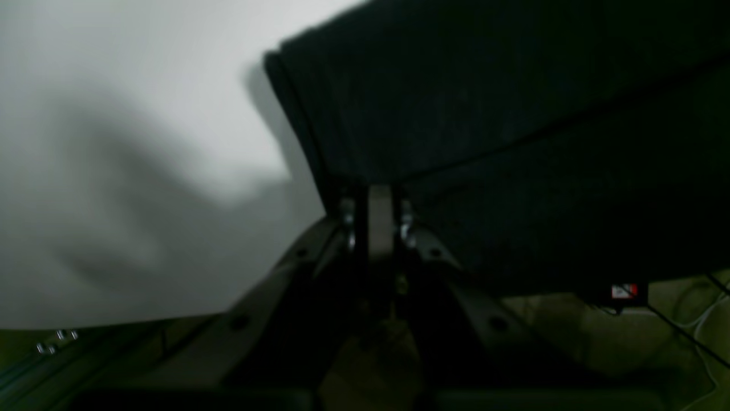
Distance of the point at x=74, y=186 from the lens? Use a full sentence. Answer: The camera sees the point at x=74, y=186 at a depth of 252 mm.
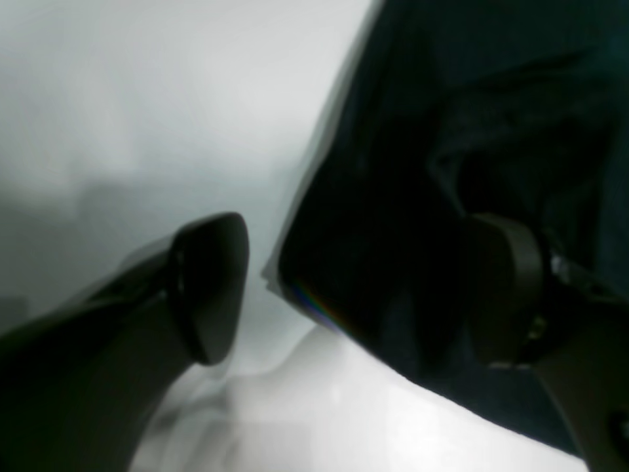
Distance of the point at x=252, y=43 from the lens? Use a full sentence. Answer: The camera sees the point at x=252, y=43 at a depth of 135 mm.
